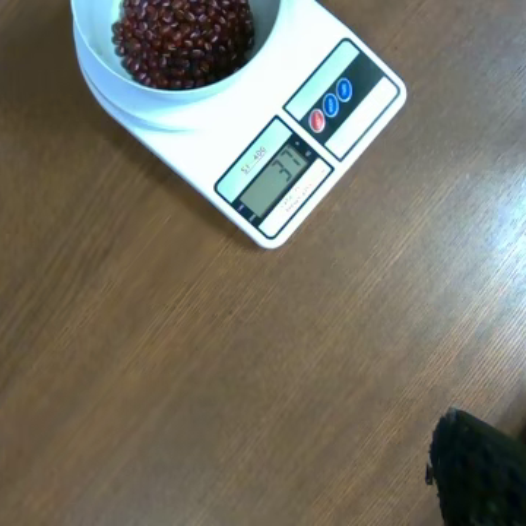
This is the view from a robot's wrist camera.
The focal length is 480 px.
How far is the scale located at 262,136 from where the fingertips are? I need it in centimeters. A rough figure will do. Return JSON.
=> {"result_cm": 26}
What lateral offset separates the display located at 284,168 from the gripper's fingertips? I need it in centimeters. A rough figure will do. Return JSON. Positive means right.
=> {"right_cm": 5}
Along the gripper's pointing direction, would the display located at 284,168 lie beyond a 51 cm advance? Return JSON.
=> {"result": false}
